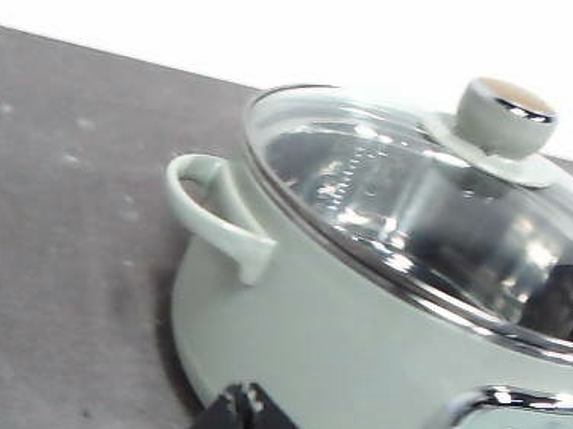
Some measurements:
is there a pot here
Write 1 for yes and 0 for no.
1
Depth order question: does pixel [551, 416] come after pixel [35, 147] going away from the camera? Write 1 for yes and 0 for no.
0
